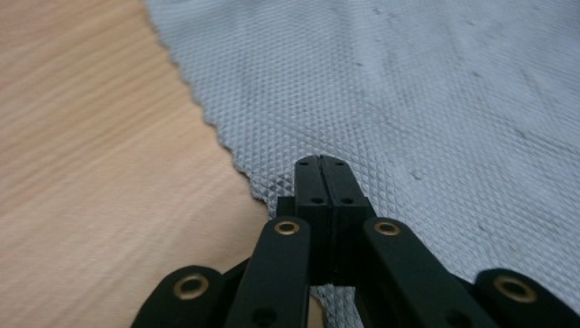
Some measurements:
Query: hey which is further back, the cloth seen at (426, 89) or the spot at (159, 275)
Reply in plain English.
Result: It's the cloth seen at (426, 89).
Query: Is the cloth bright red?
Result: No, the cloth is grey-blue.
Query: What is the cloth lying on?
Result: It is lying on a light brown surface with a wood grain.
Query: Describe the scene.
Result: A grey-blue textured cloth with a zigzag edge lies on a light wood-grain surface. A black gripper with brass-coloured rings at its joints reaches in from the bottom, with its fingers together over the cloth's edge.
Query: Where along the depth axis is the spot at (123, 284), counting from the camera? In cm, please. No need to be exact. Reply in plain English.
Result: 11 centimeters or so.
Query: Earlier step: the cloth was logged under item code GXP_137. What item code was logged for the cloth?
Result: The cloth was logged under item code GXP_137.
